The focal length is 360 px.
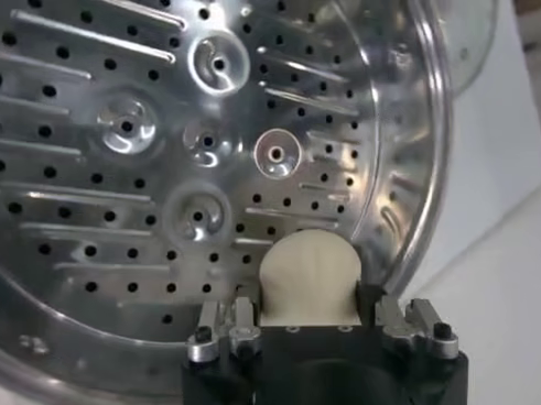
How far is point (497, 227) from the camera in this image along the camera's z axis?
1.875ft

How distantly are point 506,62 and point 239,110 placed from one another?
0.499 m

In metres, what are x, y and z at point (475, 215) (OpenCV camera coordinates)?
(0.325, 0.020, 0.553)

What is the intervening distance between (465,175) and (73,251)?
1.714 feet

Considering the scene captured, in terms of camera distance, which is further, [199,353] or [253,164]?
[253,164]

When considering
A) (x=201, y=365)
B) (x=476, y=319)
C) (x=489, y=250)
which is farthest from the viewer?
(x=489, y=250)

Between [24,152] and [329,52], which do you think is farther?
[329,52]

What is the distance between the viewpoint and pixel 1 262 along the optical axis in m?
0.216

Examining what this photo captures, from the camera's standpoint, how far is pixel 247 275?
0.273m

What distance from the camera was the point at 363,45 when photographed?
0.271 m

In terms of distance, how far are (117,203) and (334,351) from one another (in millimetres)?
165

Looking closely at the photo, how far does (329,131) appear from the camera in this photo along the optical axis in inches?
10.98

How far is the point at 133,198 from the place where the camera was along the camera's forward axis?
0.785 ft

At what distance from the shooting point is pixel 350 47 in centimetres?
27.3

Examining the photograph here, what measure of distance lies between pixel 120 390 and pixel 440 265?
0.484m

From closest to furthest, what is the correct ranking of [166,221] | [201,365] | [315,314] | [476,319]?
[201,365], [315,314], [166,221], [476,319]

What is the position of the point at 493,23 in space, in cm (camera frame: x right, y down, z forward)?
(32.6, -26.3, 51.2)

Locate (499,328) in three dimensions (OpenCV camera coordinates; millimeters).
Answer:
(280, 154, 420)

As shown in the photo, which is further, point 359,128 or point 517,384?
point 517,384

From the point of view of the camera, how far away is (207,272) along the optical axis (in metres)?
0.263

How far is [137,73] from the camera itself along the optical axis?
0.753 ft

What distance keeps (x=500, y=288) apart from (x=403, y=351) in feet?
1.375

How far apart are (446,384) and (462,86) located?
1.619ft
